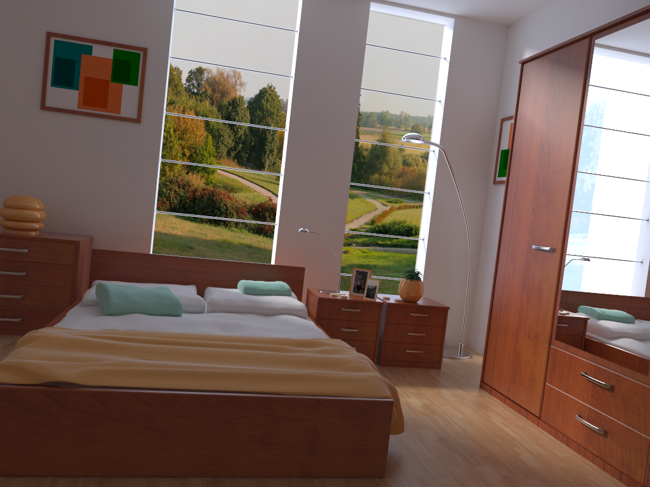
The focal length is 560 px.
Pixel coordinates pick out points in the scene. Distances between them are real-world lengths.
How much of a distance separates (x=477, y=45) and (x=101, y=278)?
3284 millimetres

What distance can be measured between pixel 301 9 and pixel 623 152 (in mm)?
2577

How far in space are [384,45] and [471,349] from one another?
11.5 feet

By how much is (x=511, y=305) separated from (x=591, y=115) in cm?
112

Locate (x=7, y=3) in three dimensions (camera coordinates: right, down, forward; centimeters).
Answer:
(-208, -157, 369)

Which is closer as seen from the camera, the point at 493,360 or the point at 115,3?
the point at 493,360

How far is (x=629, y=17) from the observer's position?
2503 mm

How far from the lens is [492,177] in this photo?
176 inches

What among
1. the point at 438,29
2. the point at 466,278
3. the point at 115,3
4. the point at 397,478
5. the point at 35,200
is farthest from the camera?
the point at 438,29

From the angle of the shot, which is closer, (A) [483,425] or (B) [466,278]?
(A) [483,425]

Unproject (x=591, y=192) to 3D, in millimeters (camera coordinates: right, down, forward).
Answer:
(1249, -240, 2640)

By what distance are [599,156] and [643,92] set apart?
34 centimetres

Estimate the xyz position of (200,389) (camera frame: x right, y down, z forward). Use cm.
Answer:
(-44, 51, 197)

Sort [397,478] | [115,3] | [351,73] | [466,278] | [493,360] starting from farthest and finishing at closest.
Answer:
[466,278]
[351,73]
[115,3]
[493,360]
[397,478]

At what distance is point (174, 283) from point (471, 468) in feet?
7.59

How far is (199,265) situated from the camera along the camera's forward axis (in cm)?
384

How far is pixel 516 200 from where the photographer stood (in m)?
3.27

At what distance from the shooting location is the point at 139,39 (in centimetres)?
388

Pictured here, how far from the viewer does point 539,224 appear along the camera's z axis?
9.91 feet

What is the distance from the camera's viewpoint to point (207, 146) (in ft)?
19.8

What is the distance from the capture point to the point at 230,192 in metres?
6.15

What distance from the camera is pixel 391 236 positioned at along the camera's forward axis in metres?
4.47
